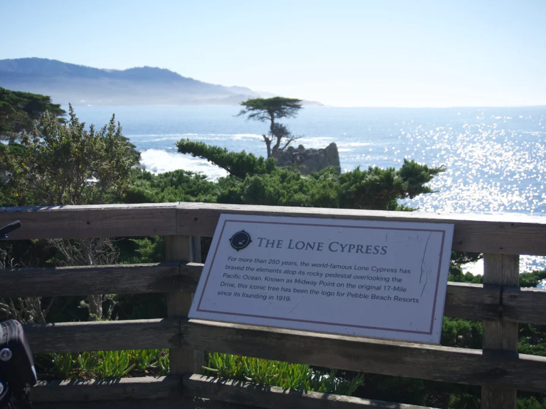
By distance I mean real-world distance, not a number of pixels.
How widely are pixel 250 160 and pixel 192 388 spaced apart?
30.7 ft

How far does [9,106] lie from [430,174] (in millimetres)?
11005

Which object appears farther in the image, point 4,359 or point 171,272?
point 171,272

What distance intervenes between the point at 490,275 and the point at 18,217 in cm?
275

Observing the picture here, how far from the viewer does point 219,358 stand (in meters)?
3.93

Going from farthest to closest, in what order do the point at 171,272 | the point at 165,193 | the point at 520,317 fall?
the point at 165,193, the point at 171,272, the point at 520,317

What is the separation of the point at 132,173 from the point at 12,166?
7.27m

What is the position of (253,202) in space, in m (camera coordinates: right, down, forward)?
(-0.34, -0.03, 9.46)

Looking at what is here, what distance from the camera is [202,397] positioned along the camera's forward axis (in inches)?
131

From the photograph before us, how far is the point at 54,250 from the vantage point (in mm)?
8819

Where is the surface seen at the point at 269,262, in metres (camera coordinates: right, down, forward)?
(-0.02, 0.31, 2.87)

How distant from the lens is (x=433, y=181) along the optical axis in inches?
2526

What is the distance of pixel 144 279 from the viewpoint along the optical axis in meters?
3.33

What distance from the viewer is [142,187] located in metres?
11.6

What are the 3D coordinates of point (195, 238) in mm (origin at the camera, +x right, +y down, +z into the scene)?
(-501, 221, 3509)

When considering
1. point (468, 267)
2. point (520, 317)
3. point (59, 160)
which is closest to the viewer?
point (520, 317)

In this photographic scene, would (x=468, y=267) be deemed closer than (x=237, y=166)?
No

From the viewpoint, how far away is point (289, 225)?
300 centimetres

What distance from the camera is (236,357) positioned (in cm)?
423

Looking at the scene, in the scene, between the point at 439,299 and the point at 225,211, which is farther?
the point at 225,211

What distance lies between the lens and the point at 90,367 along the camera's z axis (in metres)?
4.24

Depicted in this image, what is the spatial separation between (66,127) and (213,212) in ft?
12.6

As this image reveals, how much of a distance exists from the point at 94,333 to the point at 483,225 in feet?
7.74
